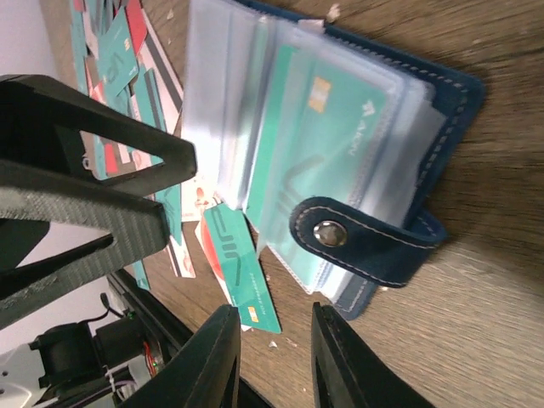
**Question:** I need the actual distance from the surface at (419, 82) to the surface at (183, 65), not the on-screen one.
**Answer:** 169 millimeters.

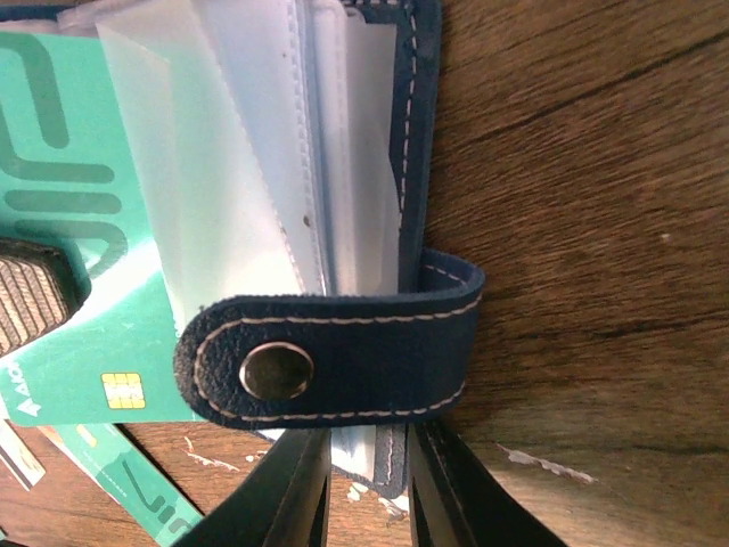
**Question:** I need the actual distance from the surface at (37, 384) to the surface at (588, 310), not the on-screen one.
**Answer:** 116 millimeters.

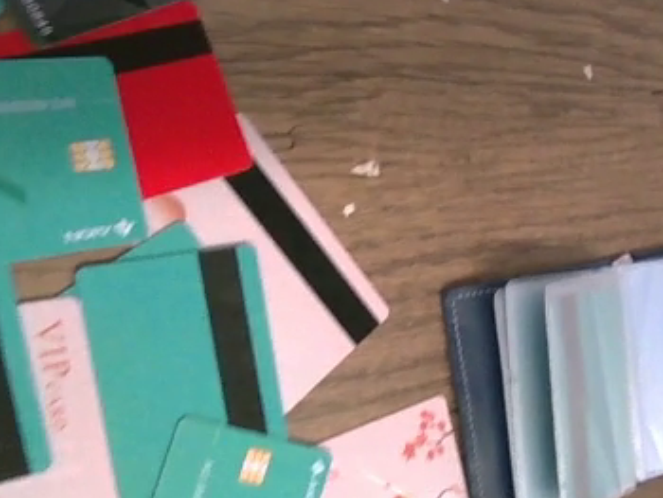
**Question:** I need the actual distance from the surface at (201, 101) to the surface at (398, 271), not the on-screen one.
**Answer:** 87 millimeters.

